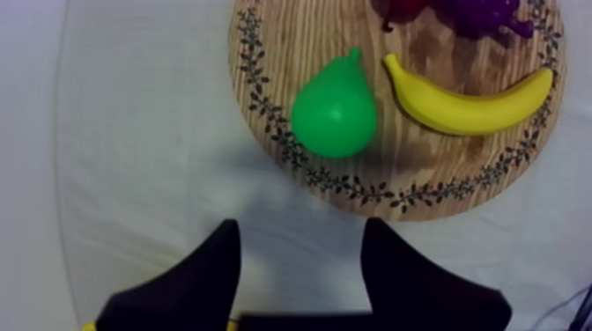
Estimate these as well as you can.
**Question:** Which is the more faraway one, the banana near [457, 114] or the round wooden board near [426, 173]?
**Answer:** the round wooden board

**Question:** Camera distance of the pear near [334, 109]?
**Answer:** 24.8 cm

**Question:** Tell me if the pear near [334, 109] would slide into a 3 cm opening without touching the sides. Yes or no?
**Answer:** no

